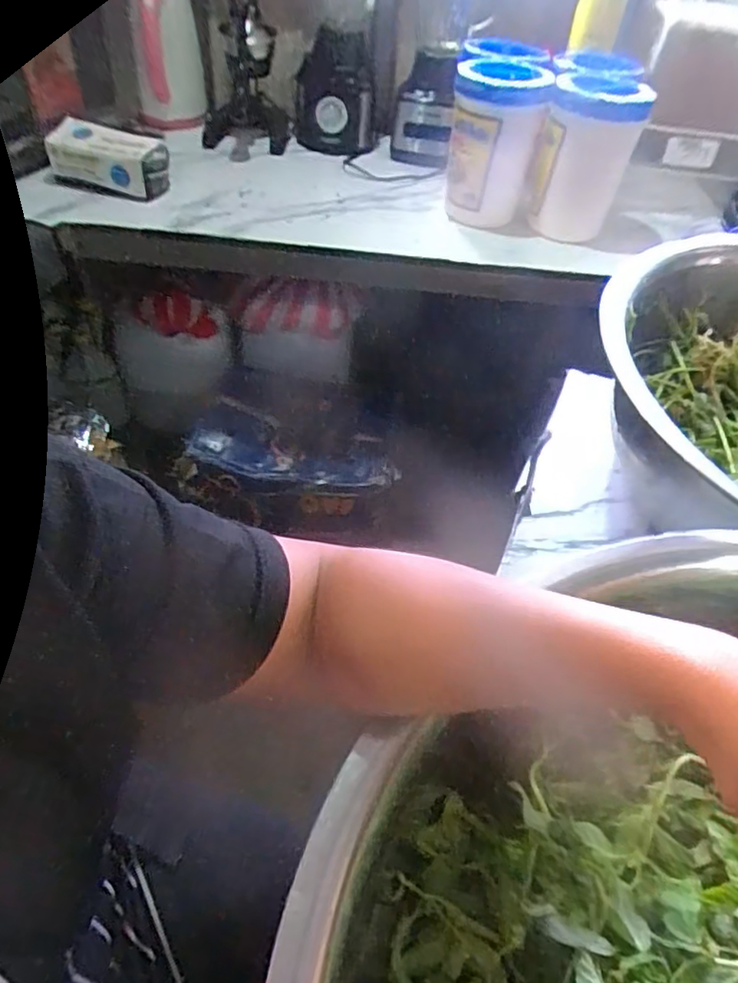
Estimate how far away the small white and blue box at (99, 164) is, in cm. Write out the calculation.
Edge pixels: (44, 144), (169, 174)
Actual span ≈ 23.2 cm
Apparent span = √((169 − 44)² + (174 − 144)²) = 129 px
Focal length ≈ 620 px
Depth = focal length × actual span / apparent span = 620 × 23.2 / 129 = 111.5 cm
